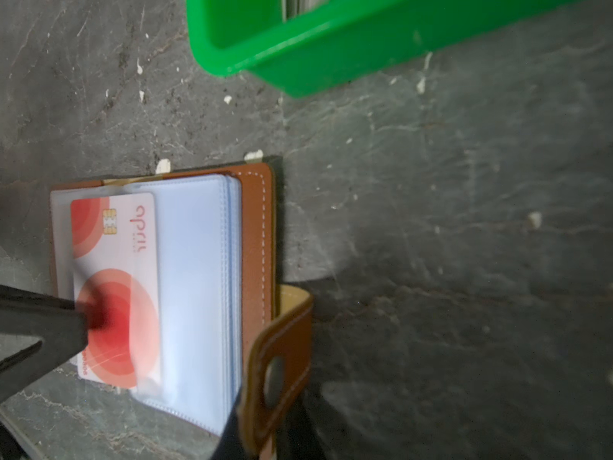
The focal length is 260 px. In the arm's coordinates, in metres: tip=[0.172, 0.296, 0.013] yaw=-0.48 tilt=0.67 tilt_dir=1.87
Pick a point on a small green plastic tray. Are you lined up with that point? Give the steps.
Small green plastic tray: at (417, 27)
Spot straight below the gripper: (273, 371)
Error right in the image ≈ 0.047 m
Error up in the image ≈ 0.094 m
Image right, in the arm's axes = (cos(yaw), sin(yaw)) = (cos(-0.48), sin(-0.48)) = (0.887, -0.462)
Image up, in the arm's axes = (-sin(yaw), cos(yaw)) = (0.462, 0.887)
Move = error right × image right + error up × image up = 0.047 × (0.887, -0.462) + 0.094 × (0.462, 0.887) = (0.085, 0.062) m
Goal = tip + move = (0.172, 0.296) + (0.085, 0.062) = (0.257, 0.358) m
Length of the move = √(0.085² + 0.062²) = 0.105 m
Lined up (within 0.02 m)? 0.105 ≥ 0.02, so no
